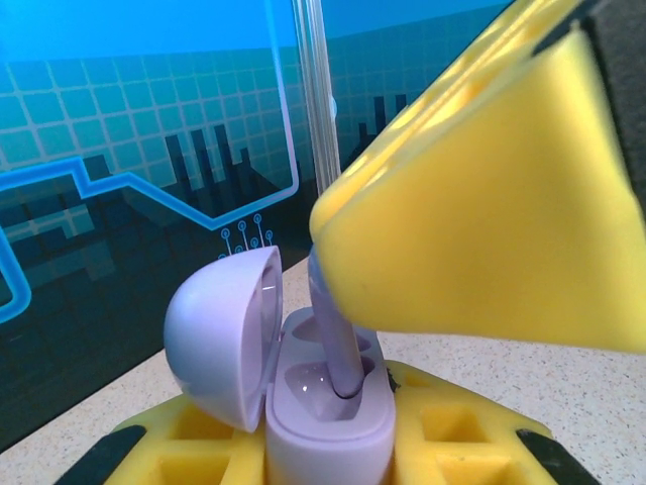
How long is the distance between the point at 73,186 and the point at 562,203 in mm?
546

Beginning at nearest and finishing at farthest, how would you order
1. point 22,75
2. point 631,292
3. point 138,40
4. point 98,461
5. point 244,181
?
point 631,292
point 98,461
point 22,75
point 138,40
point 244,181

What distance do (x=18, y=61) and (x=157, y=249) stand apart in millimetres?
268

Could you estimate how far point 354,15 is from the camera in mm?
668

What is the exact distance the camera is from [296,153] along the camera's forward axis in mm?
759

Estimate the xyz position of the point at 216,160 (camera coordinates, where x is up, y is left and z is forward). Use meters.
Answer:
(0.130, 0.169, 0.624)

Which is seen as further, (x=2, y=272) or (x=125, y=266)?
(x=125, y=266)

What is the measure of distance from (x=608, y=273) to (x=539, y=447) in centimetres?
3.9

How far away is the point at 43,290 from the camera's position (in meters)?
0.46

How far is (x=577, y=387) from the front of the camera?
0.42 meters

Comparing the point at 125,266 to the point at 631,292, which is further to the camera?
the point at 125,266

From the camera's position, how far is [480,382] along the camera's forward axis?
446 millimetres

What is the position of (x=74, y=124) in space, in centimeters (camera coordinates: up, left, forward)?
(14.0, 29.7, 46.4)

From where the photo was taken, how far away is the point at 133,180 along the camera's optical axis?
527 millimetres

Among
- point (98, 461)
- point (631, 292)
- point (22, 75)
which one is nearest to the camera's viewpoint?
point (631, 292)

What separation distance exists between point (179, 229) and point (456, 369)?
431 millimetres

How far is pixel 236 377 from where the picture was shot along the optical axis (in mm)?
62

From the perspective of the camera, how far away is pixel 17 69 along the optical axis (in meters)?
0.42

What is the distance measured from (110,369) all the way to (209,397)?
1.846ft

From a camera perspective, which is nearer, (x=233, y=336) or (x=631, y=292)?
(x=631, y=292)

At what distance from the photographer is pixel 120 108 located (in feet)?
1.65

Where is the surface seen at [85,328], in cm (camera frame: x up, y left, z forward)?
(-11.2, 30.7, 50.2)

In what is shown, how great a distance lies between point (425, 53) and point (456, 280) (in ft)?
2.18
